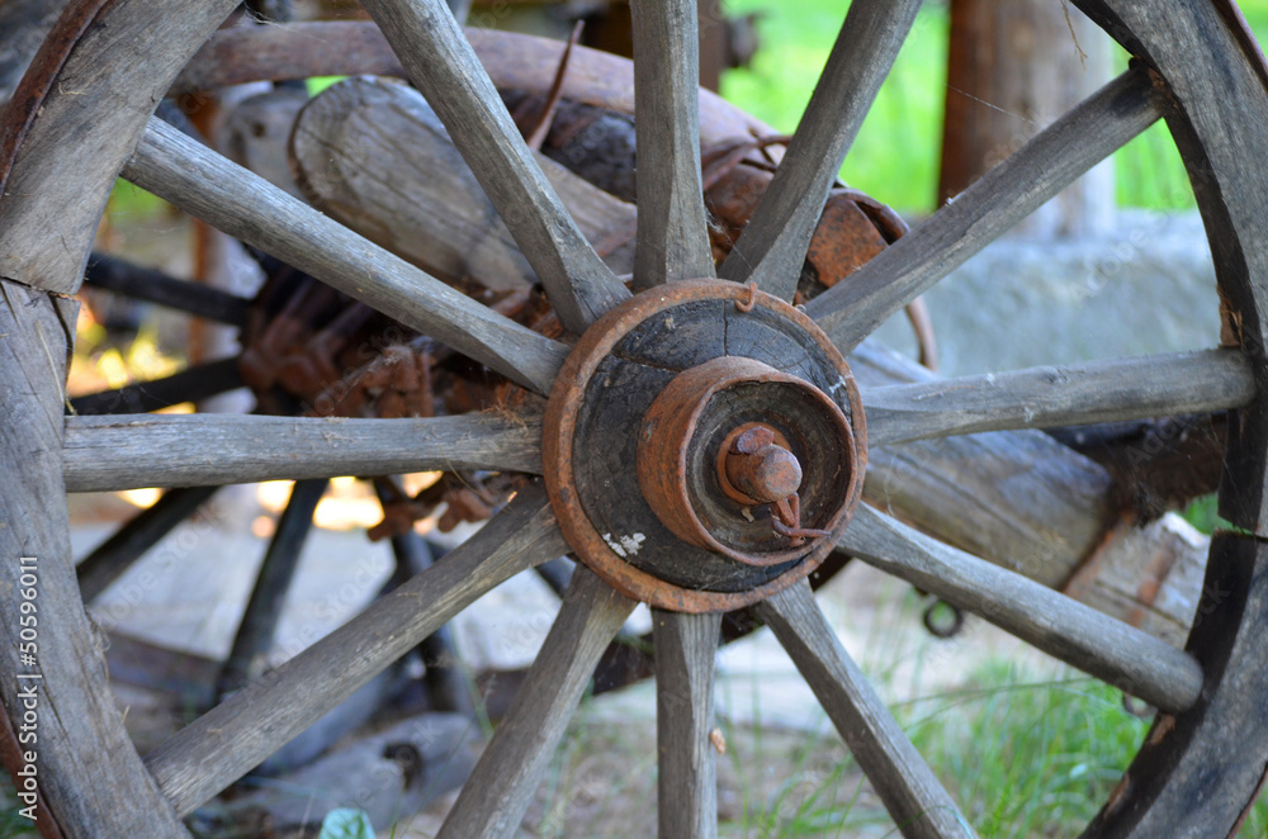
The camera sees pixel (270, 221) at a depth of 96.9 centimetres.
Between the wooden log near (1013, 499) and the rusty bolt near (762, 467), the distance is 41.9 centimetres.
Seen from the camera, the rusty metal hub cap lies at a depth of 100.7 centimetres.
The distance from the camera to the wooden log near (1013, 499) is 132.3 centimetres.
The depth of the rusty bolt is 97.8 centimetres.
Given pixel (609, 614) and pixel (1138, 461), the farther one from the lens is pixel (1138, 461).
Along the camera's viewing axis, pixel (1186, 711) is 113.8 centimetres out.
